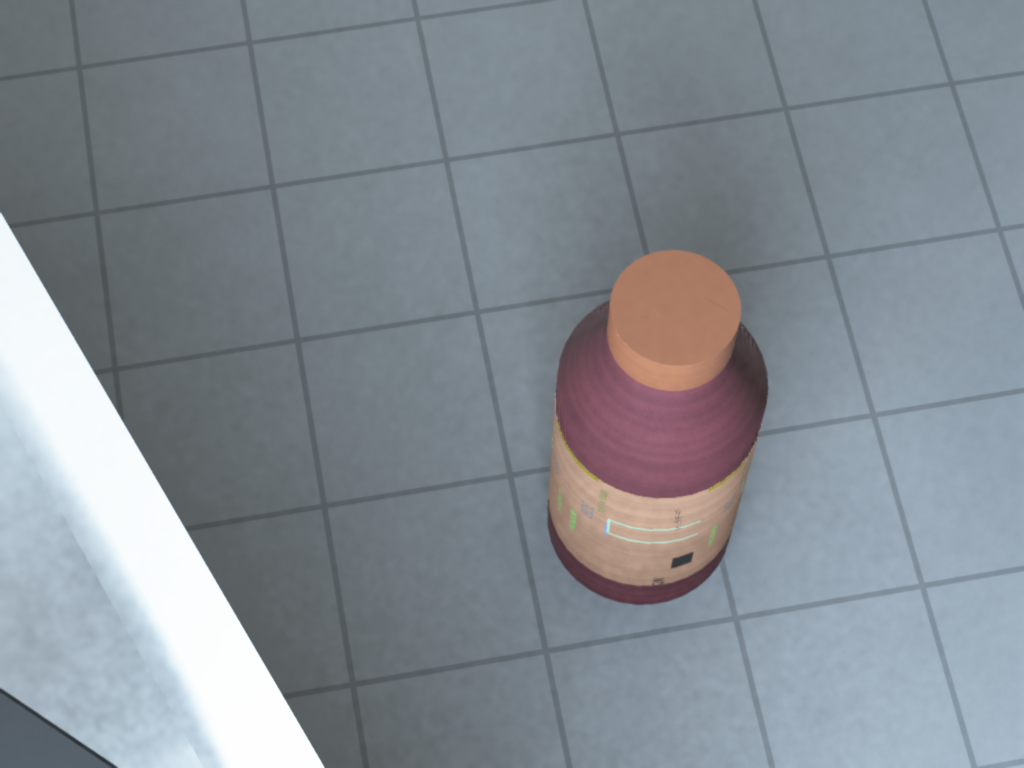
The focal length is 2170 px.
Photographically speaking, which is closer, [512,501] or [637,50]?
[512,501]

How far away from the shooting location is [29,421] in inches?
19.77

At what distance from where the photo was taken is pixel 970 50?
68.0 centimetres

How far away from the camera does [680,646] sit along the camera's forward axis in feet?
1.94

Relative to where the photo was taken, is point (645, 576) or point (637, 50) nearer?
point (645, 576)

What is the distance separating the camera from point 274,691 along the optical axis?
0.41 metres

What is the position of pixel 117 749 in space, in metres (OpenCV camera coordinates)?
(-0.104, 0.097, 0.574)

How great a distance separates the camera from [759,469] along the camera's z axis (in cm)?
61.6

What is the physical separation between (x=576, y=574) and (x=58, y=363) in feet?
0.66

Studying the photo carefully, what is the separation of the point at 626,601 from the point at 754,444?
3.12 inches

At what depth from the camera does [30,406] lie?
1.515 ft

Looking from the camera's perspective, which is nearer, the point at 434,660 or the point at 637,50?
the point at 434,660

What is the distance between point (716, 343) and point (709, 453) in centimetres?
3.6

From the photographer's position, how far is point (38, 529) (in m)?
0.60

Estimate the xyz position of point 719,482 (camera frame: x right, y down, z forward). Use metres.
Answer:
(0.051, 0.024, 0.532)

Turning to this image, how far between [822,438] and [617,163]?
108 millimetres

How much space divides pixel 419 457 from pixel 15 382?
0.17m

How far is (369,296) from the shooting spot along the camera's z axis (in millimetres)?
638

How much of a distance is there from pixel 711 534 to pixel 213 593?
18.4 centimetres

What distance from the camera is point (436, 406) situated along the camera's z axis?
2.044 feet

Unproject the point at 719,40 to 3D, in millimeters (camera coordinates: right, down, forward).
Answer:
(65, -108, 680)
